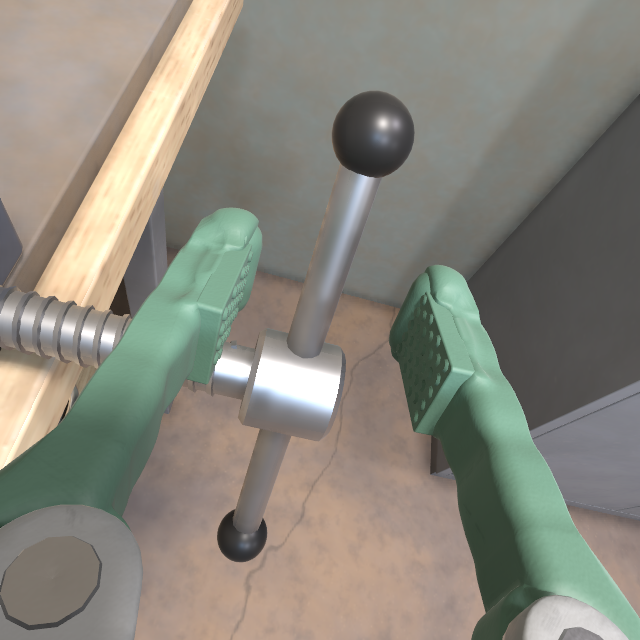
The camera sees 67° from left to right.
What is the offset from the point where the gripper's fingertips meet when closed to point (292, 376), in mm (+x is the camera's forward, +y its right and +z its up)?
(16, -11, -27)

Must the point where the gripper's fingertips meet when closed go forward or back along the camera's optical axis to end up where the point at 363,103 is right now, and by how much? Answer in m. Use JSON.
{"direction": "back", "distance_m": 0.018}

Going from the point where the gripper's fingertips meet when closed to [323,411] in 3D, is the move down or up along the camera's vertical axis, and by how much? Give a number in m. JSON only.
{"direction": "down", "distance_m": 0.038}

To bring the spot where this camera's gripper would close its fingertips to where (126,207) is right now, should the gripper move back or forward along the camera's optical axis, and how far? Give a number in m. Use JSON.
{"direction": "forward", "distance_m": 0.102}

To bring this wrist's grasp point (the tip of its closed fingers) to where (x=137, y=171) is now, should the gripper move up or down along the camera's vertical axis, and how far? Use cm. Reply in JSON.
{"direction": "up", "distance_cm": 6.7}

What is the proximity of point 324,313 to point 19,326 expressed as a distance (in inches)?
3.66

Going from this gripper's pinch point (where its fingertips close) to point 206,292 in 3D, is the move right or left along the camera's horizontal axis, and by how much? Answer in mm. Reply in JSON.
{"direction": "left", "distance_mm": 26}

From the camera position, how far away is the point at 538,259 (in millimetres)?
921

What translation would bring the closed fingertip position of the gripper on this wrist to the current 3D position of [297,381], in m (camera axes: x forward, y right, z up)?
(0.016, -0.010, -0.029)

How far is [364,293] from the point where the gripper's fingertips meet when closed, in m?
1.21

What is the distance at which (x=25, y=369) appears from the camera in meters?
0.19

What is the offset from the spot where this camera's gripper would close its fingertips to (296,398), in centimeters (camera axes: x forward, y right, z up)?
(1.6, -1.0, -3.4)

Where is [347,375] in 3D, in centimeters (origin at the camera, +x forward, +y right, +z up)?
(123.3, 7.0, -14.1)

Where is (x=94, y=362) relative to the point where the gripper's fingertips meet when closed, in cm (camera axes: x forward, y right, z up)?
(1.8, -7.4, -2.3)

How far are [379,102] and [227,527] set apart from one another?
0.563ft

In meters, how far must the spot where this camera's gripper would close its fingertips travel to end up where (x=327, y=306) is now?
0.01

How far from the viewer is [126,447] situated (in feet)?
0.23

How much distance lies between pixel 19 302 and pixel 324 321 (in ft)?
0.31

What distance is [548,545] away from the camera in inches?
2.96

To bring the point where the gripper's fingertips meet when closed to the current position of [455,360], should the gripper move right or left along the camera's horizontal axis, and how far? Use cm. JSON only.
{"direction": "right", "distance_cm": 2.7}
